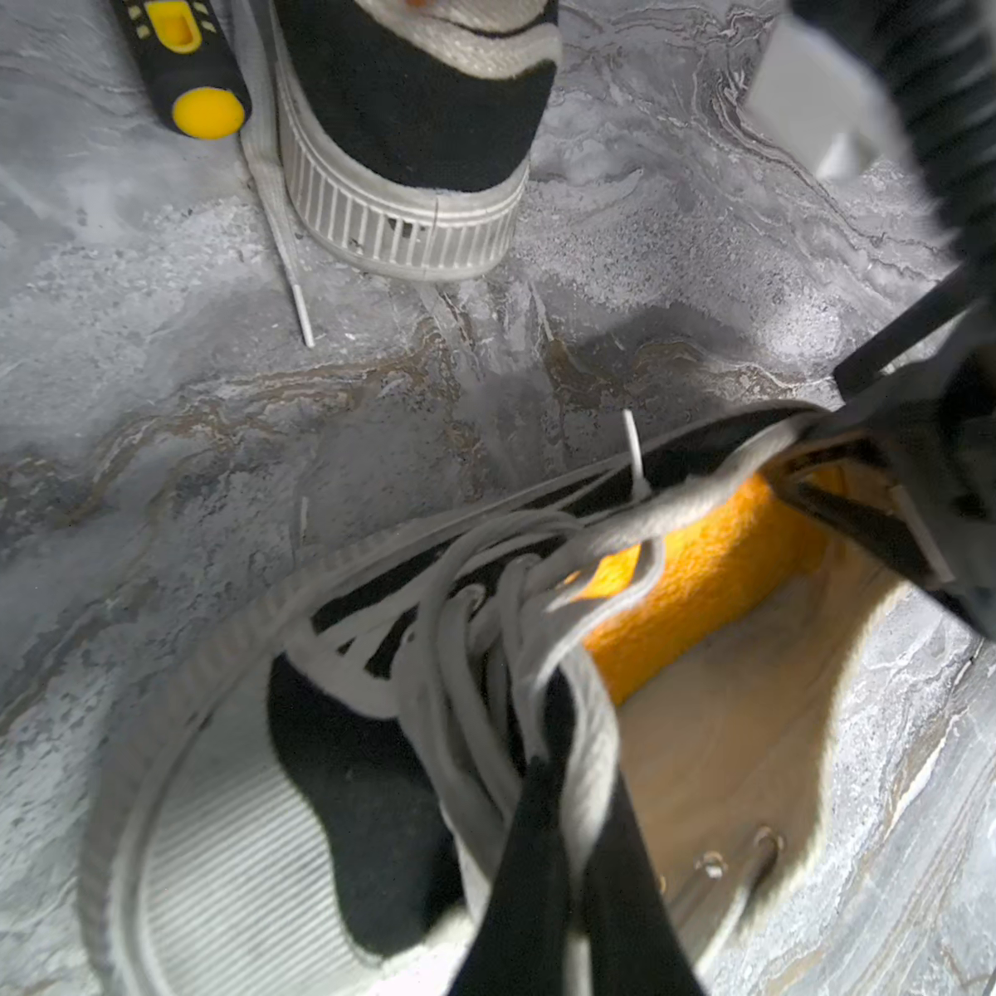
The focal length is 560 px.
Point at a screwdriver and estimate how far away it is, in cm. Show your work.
Location: (184, 68)
Edge pixels: (142, 79), (229, 43)
Apparent size = sqrt((229 - 142)**2 + (79 - 43)**2) = 94 px
Real size ~ 2.5 cm
Distance from the camera = focal length * real size / apparent size = 560 * 2.5 / 94 = 14.9 cm
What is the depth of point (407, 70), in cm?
13.1
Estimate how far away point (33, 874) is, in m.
0.137
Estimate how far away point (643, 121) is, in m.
0.245
